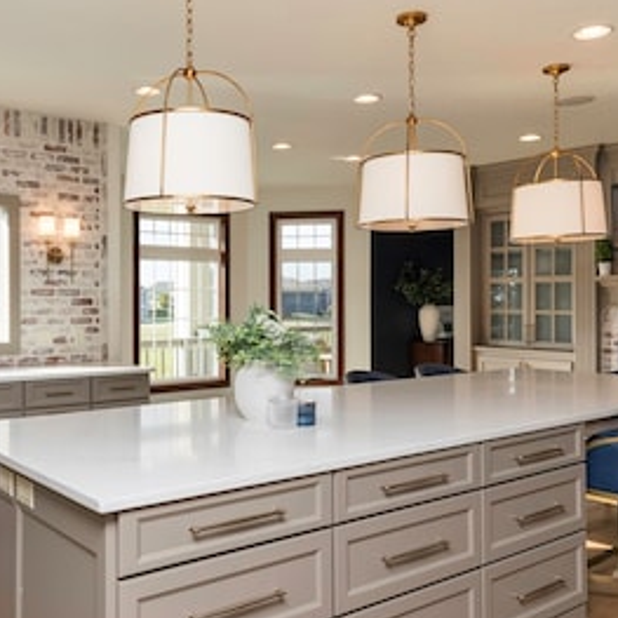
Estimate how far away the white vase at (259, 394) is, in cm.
280.7
